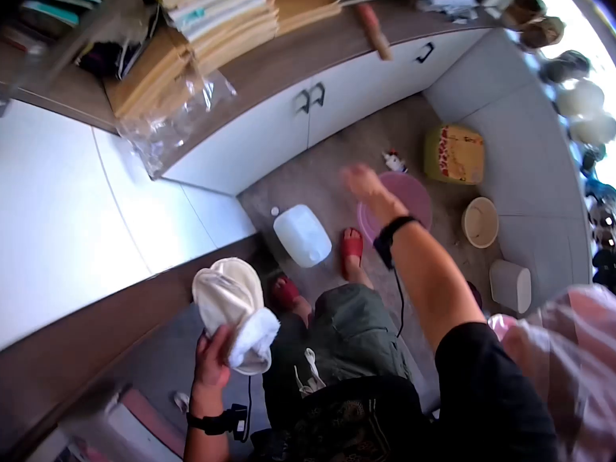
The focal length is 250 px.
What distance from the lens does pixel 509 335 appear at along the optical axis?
0.26 metres

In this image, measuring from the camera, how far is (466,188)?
3.475 ft

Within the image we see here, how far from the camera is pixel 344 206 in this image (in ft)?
3.76

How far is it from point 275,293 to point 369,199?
2.686 ft

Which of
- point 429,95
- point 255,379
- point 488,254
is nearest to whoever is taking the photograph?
point 255,379

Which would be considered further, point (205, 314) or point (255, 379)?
point (255, 379)

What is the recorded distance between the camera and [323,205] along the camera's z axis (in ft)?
3.81

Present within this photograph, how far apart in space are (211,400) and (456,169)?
47.68 inches

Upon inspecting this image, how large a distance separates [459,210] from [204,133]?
4.011 feet

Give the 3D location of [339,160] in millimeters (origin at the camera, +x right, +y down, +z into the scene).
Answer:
(152, -344, 1153)

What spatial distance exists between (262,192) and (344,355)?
853mm

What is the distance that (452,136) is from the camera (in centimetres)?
93.4

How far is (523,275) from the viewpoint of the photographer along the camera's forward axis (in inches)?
35.45

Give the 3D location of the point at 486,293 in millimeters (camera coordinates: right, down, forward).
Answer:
(1111, 367, 1182)

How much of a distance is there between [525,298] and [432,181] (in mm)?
851

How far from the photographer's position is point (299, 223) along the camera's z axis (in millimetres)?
852

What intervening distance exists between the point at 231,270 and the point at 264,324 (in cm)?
11.3

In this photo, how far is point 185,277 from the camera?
1.223 ft

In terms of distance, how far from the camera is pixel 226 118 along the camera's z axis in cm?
42.7

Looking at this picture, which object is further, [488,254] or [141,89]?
[488,254]

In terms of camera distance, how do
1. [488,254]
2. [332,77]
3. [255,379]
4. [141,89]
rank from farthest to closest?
1. [488,254]
2. [255,379]
3. [332,77]
4. [141,89]

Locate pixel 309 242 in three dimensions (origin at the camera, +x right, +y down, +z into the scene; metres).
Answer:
(0.007, 0.041, 0.848)
